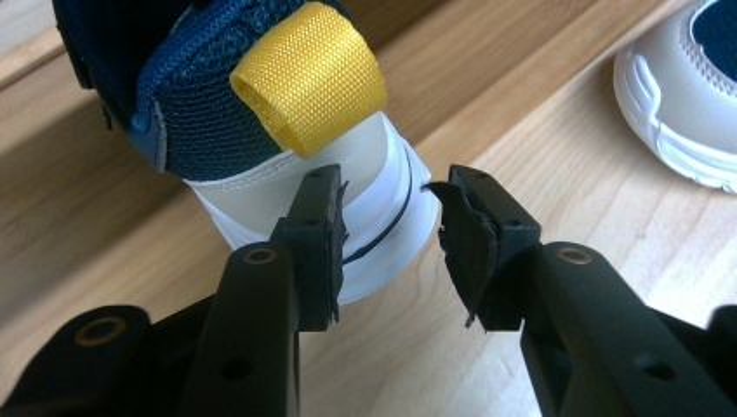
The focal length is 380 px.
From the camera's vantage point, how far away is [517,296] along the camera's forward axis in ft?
0.282

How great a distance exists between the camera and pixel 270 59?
91mm

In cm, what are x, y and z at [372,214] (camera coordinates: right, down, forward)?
(0.2, 0.2, 14.4)

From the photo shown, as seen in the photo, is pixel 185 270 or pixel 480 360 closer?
pixel 480 360

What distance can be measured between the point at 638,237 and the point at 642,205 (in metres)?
0.015

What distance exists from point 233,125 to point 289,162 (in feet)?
0.062

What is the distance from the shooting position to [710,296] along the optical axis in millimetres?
145

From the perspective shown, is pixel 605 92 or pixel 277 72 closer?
pixel 277 72

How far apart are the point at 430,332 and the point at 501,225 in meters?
0.083

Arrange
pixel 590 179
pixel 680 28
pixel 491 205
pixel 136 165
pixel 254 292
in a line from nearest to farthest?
pixel 254 292, pixel 491 205, pixel 680 28, pixel 590 179, pixel 136 165

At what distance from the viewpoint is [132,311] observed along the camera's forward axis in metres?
0.062

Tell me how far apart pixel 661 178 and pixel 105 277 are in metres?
0.251

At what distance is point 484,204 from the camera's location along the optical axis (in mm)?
90

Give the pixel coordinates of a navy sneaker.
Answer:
(261, 112)

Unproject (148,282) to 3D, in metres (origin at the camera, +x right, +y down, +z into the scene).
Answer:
(-0.097, 0.032, 0.165)

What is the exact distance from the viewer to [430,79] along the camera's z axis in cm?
19.1

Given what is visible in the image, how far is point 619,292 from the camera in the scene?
6.5 centimetres

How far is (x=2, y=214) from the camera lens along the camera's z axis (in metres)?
0.186
